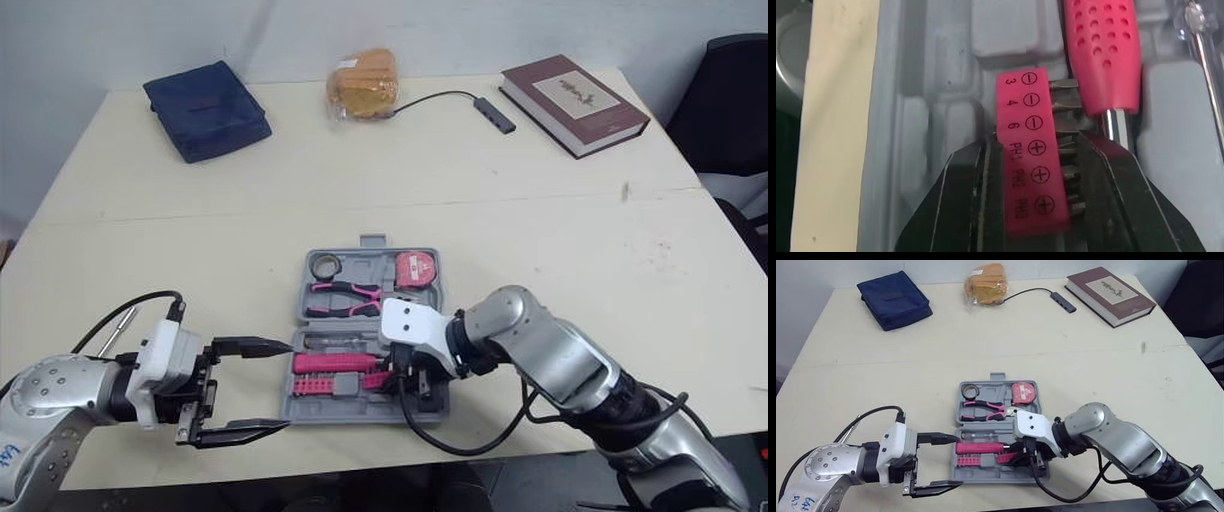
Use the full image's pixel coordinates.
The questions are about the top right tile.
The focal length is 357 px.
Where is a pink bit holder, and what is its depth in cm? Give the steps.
Pixel: (1028, 107)
Endpoints: (1022, 70), (1039, 234)
Apparent size = sqrt((1039 - 1022)**2 + (234 - 70)**2) = 165 px
Real size ~ 4.8 cm
Distance from the camera = focal length * real size / apparent size = 357 * 4.8 / 165 = 10.4 cm
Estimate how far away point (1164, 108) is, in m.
0.10
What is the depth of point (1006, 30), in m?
0.11
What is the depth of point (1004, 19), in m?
0.12
